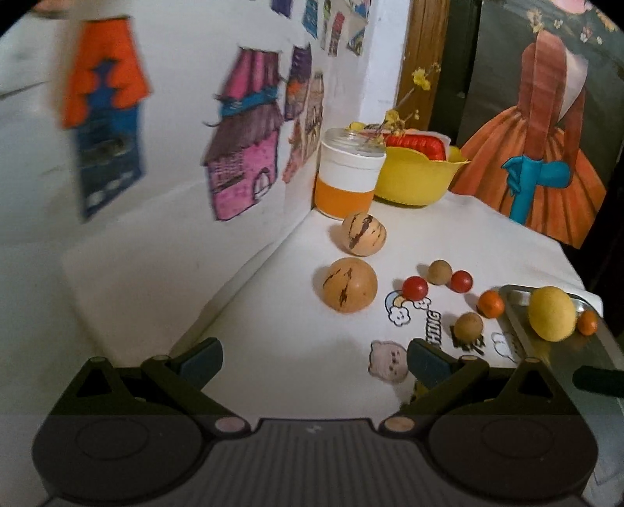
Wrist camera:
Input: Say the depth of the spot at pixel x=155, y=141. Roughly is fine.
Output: 11 cm
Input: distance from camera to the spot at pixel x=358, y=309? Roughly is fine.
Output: 24 cm
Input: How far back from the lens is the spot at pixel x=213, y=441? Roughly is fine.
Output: 5 cm
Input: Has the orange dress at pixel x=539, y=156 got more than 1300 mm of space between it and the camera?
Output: No
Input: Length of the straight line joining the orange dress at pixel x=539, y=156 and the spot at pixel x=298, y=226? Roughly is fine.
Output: 78 cm
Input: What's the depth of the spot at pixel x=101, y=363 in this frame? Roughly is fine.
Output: 8 cm
